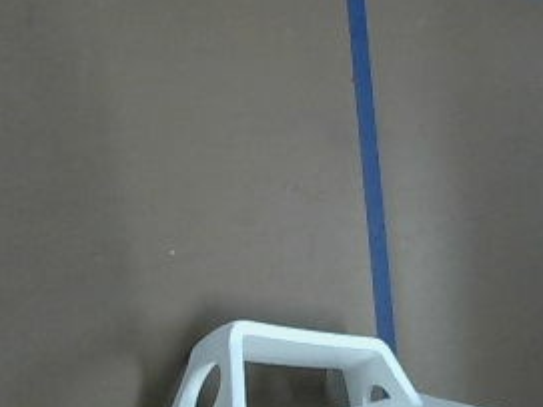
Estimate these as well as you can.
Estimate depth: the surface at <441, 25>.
36.3 centimeters.
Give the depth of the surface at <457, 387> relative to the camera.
37.0 centimeters.
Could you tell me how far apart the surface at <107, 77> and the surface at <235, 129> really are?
4.8 centimeters.
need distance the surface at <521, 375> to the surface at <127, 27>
24.3 centimeters.
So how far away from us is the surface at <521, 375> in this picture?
40.4 centimeters.
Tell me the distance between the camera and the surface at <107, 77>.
25.5 centimeters.
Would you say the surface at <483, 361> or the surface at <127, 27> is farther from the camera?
The surface at <483, 361>.
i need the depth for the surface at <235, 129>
28.7 centimeters.
